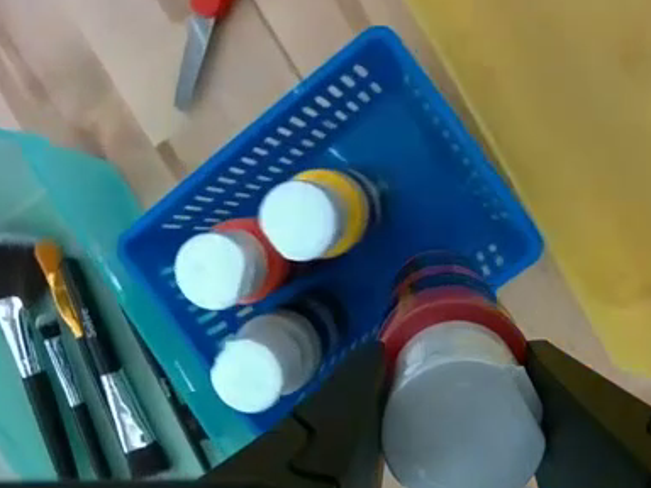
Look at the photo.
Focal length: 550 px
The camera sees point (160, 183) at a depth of 31.3 cm.
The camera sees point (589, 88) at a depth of 24.9 cm.
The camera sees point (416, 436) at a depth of 8.4 cm.
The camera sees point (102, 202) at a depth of 28.3 cm.
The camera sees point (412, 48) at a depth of 27.0 cm.
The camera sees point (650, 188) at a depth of 24.6 cm.
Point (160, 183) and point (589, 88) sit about 22.6 cm from each other.
